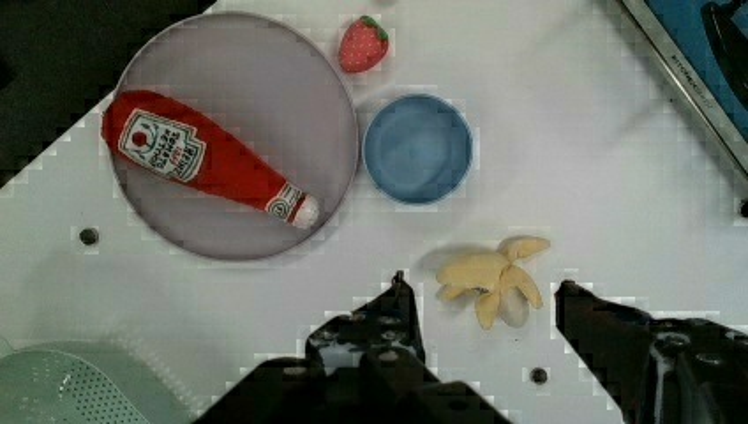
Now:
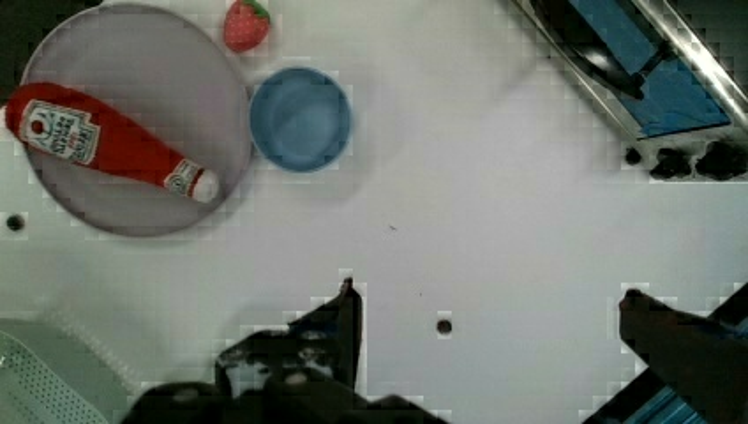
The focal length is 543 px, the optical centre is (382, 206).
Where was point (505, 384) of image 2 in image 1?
hidden
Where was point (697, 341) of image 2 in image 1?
on the gripper
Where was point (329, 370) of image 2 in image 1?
on the gripper
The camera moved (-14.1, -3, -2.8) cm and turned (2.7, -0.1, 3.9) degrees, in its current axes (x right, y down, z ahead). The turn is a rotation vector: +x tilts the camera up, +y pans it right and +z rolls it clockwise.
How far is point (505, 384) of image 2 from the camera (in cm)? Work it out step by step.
Same point in image 1: hidden, so can't triangulate
Estimated depth ≈ 61.4 cm
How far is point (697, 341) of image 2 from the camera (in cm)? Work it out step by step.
Same point in image 1: it moves with the camera, so can't triangulate
Estimated depth ≈ 13.1 cm
